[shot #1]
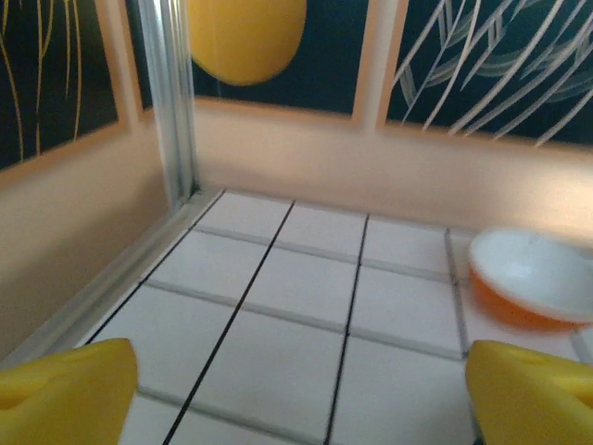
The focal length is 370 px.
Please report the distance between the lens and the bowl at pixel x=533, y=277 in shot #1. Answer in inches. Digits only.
14.8
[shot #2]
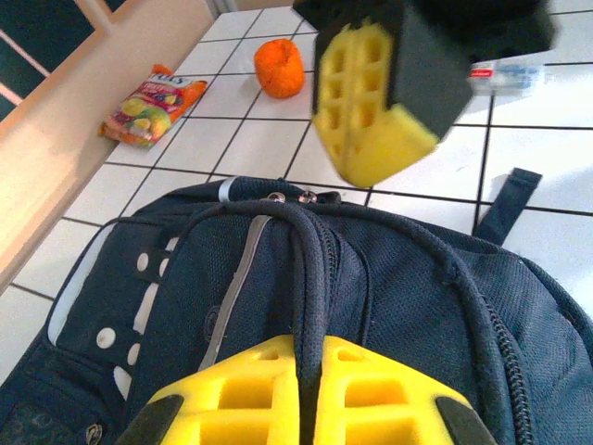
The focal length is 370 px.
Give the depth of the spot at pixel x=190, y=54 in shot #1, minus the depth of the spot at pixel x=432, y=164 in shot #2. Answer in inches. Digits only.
3.9
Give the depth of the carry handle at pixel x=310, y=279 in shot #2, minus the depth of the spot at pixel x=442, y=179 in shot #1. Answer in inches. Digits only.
-15.0
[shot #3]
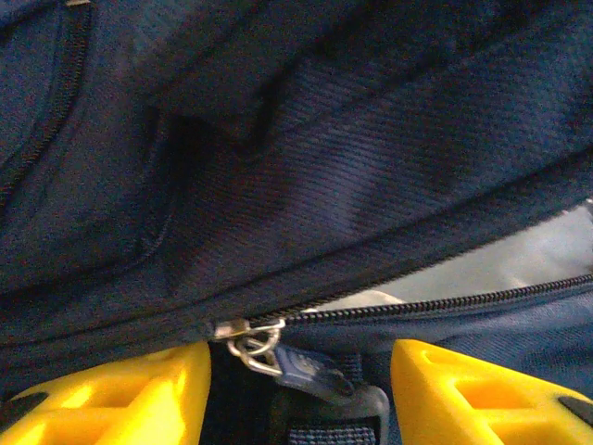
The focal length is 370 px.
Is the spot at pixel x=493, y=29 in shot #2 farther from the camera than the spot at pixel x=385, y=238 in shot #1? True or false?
false
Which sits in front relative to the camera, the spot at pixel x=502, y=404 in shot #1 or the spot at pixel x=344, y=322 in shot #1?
spot at pixel x=502, y=404 in shot #1
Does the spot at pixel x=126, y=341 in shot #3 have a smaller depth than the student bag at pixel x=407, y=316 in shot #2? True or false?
true
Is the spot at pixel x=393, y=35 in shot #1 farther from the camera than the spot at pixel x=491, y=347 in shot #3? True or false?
true
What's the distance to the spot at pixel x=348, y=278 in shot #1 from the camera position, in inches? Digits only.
14.8
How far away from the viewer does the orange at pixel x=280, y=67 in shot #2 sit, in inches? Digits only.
18.3
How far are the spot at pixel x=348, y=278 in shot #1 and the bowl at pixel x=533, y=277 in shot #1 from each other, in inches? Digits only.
7.6
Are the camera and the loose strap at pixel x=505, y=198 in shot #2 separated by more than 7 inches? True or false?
true
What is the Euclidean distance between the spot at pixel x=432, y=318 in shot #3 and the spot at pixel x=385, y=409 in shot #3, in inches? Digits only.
1.1
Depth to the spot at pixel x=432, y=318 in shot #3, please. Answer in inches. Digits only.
4.1
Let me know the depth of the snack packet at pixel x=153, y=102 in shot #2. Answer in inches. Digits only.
20.8
